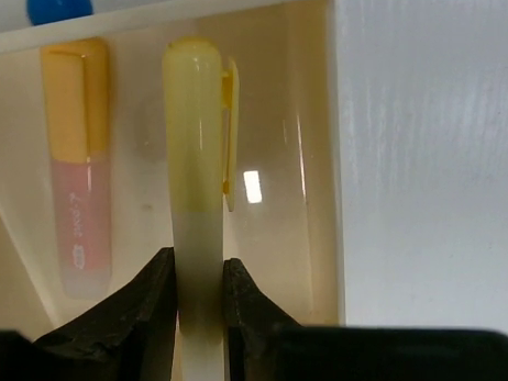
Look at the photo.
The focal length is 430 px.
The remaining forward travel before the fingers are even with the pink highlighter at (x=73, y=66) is 6 centimeters.
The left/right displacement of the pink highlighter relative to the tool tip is 5 centimeters left.
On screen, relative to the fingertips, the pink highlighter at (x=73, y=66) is higher.
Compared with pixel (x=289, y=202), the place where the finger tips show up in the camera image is lower.
